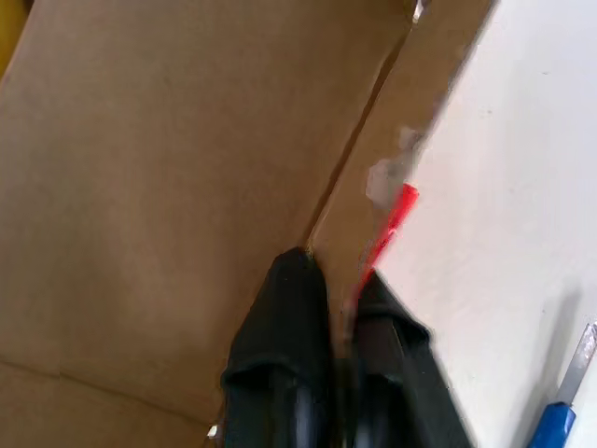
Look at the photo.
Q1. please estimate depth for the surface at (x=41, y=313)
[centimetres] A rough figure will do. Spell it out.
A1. twelve centimetres

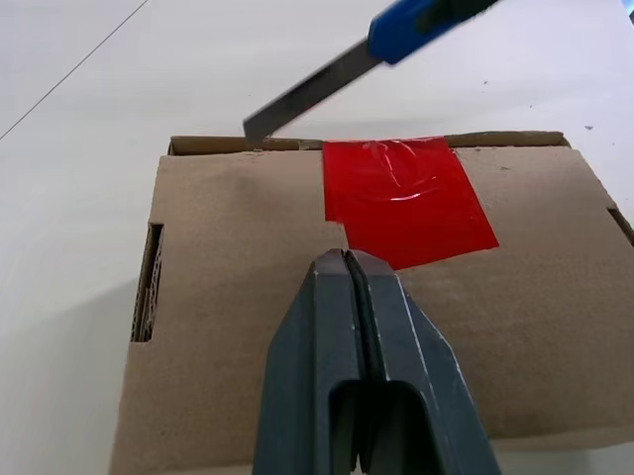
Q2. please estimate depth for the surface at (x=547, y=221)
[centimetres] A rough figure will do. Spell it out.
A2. twelve centimetres

